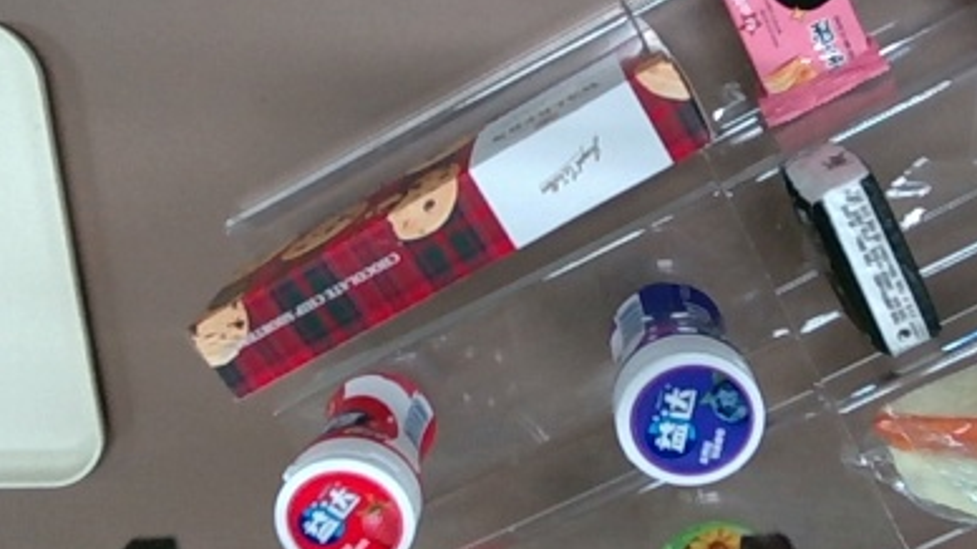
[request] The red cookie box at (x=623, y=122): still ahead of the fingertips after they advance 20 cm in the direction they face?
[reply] Yes
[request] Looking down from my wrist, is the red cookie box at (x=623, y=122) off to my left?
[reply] No
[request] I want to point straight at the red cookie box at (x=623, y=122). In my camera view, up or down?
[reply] Nudge it up.
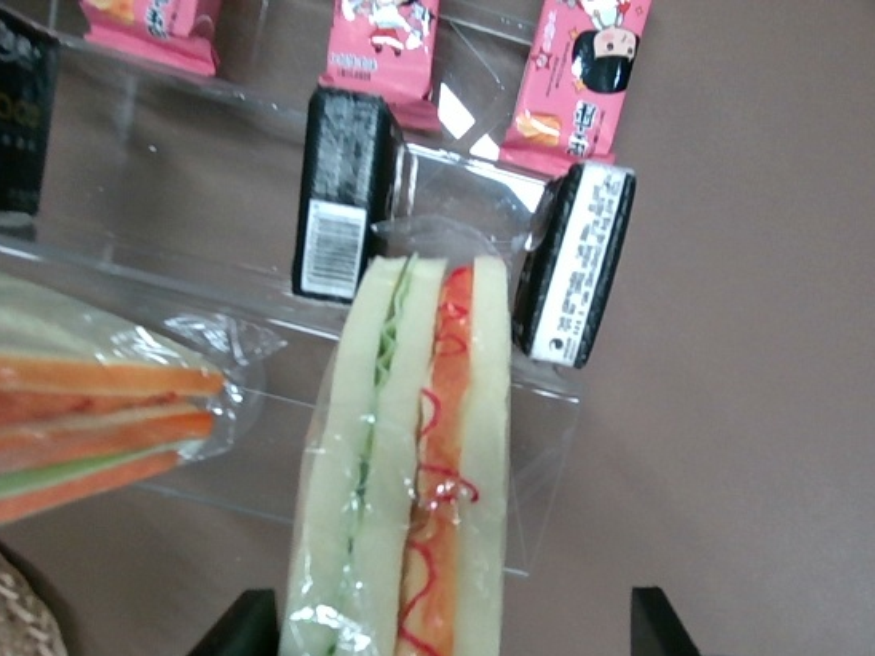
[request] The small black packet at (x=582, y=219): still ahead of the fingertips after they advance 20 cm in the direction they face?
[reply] No
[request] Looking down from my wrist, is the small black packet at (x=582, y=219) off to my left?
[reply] No
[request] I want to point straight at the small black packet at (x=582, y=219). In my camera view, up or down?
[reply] Nudge it up.
